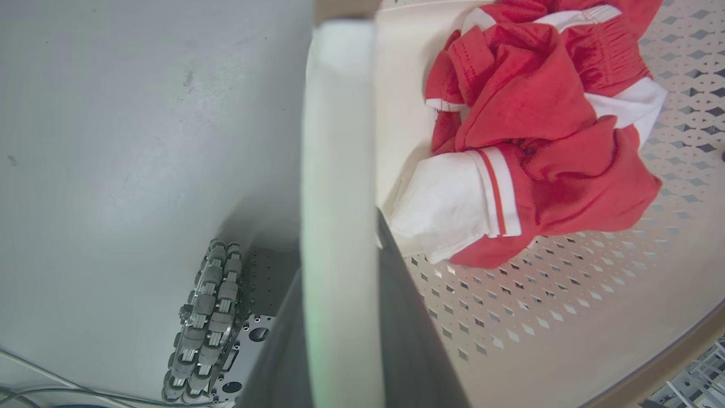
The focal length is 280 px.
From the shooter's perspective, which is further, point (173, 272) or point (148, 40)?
point (173, 272)

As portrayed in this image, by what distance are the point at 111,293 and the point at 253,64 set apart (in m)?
0.398

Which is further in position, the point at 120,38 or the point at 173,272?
the point at 173,272

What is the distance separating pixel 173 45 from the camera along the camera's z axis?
313 mm

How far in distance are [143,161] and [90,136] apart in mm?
61

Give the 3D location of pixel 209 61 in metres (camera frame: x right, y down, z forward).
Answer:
(-0.183, -0.162, 0.329)

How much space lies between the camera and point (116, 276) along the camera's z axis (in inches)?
15.54

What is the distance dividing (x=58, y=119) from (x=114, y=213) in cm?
12.9

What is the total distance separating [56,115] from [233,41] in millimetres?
225

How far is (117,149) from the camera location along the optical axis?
0.337 meters

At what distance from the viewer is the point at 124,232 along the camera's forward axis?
0.376m

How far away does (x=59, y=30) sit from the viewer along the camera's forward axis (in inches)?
10.66

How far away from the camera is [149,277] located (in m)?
0.410

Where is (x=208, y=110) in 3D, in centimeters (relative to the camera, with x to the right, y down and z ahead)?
(-19.3, -10.8, 34.8)

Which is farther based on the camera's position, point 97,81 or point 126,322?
point 126,322

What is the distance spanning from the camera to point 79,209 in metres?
0.348

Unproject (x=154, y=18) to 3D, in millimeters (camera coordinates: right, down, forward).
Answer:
(-231, -199, 298)

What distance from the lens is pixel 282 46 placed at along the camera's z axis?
0.333 metres

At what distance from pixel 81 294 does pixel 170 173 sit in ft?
0.780

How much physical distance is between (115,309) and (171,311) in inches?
3.10

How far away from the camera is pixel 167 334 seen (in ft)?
1.491
